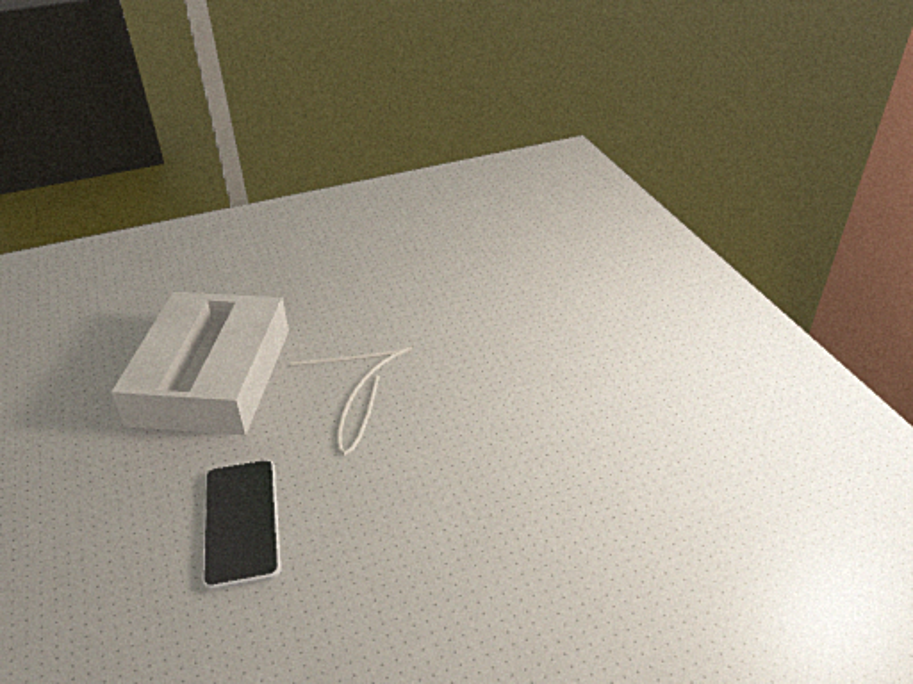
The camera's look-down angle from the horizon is 40°.
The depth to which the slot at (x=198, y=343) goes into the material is 3 cm.
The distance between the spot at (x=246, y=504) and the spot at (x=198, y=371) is 21 cm.
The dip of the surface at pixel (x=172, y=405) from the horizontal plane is 88°.
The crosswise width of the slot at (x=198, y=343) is 4 cm.
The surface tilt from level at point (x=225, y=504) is 0°.
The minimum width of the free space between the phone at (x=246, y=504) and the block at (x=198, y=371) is 5 cm.
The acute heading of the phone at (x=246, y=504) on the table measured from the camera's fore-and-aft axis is 11°.
